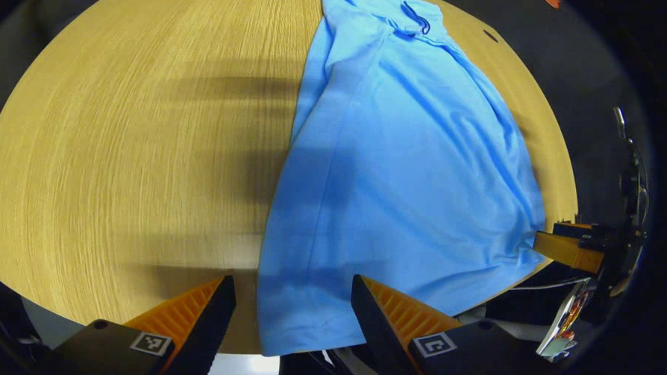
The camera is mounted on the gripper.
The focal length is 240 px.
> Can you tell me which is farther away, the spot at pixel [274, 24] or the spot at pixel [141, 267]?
The spot at pixel [274, 24].
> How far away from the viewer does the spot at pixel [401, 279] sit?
6.6 inches.
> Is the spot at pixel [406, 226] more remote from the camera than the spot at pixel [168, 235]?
Yes.
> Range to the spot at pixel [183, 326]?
2.9 inches.
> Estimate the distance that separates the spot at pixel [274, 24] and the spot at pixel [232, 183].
8.4 inches.
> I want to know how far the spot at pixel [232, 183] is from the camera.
6.1 inches.
